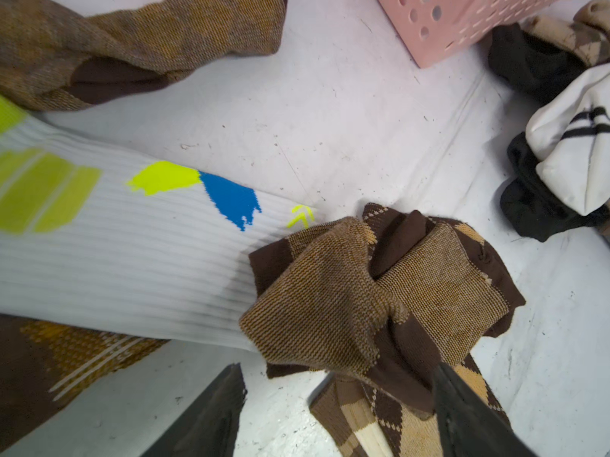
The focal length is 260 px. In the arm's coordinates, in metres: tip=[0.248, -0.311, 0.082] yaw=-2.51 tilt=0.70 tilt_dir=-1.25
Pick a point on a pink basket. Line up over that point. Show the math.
Pink basket: pixel (439, 27)
Where the gripper would land: (316, 358)
Error right in the image ≈ 0.086 m
Error up in the image ≈ 0.194 m
Image right, in the arm's axes = (cos(yaw), sin(yaw)) = (cos(-2.51), sin(-2.51)) = (-0.807, -0.590)
Image up, in the arm's axes = (-sin(yaw), cos(yaw)) = (0.590, -0.807)
Move = error right * image right + error up * image up = 0.086 * (-0.807, -0.590) + 0.194 * (0.590, -0.807) = (0.045, -0.207) m
Goal = tip + move = (0.248, -0.311) + (0.045, -0.207) = (0.293, -0.518) m
Length of the move = sqrt(0.045^2 + (-0.207)^2) = 0.212 m
Already lined up (within 0.02 m)? 0.212 >= 0.02, so no
